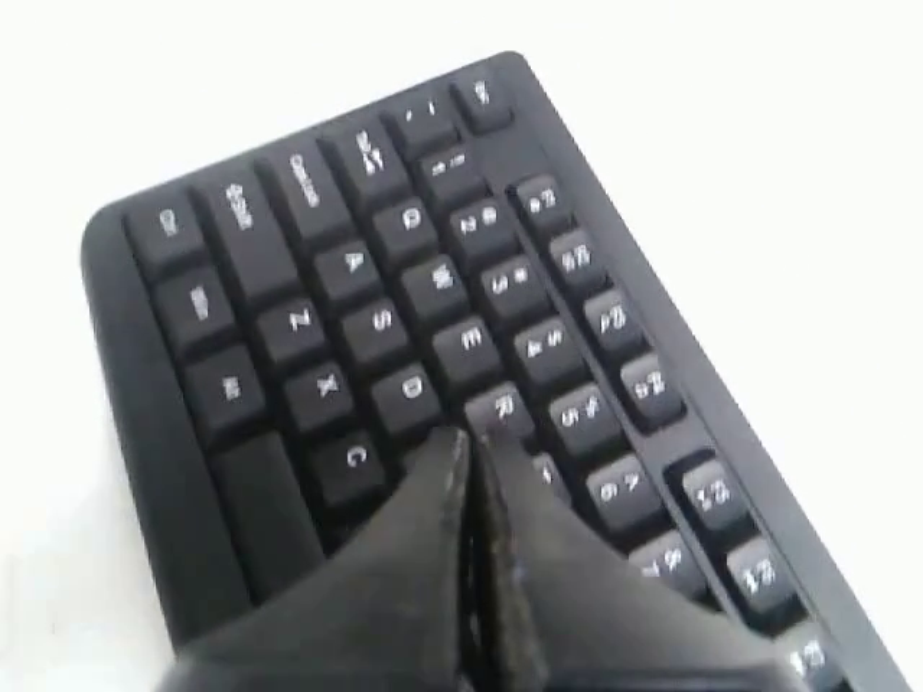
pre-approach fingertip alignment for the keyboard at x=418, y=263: left by 12 millimeters and up by 20 millimeters
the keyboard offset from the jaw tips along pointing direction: 84 millimeters
